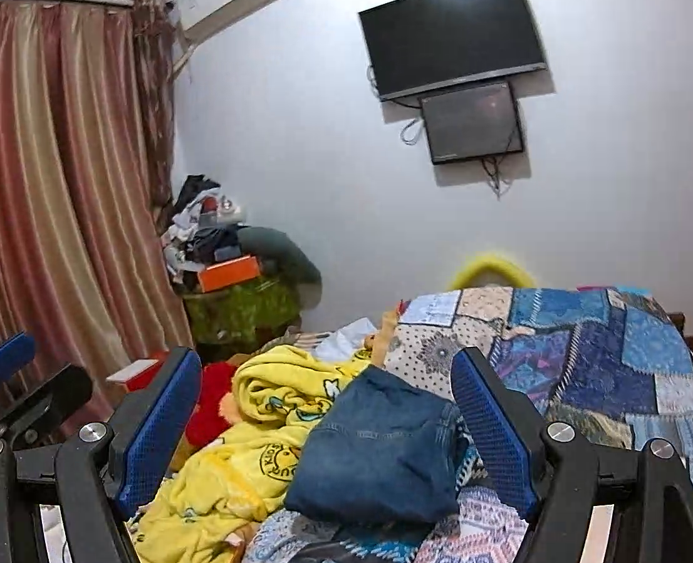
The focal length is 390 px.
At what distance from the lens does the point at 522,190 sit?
1.440 metres

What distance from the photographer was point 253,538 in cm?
48.1

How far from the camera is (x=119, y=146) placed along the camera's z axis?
5.367 ft

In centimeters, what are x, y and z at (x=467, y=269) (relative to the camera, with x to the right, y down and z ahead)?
(53.4, -4.7, 164.7)

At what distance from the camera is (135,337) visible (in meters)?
1.650

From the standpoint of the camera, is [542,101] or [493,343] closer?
[493,343]

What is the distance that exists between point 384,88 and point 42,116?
158.0cm

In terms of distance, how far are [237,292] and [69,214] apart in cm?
87.5

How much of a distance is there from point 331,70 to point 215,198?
85.9 centimetres

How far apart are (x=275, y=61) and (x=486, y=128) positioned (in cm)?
110.2

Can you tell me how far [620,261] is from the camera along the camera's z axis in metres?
1.338

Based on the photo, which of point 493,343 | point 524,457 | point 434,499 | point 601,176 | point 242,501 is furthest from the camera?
point 601,176

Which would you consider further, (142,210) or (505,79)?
(142,210)

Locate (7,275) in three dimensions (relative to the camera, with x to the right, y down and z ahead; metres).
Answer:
(-1.359, 0.008, 1.111)

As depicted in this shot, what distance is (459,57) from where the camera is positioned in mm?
1304

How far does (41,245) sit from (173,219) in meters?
0.830

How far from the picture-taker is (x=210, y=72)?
188.3 cm

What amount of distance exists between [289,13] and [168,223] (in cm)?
133.4

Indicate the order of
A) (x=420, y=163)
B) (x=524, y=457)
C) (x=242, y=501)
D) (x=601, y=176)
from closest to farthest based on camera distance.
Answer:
(x=524, y=457)
(x=242, y=501)
(x=601, y=176)
(x=420, y=163)

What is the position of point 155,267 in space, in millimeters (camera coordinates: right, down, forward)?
(-947, -61, 1752)

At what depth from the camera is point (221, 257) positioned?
1651mm

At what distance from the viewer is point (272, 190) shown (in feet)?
6.432

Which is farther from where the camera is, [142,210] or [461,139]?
[142,210]
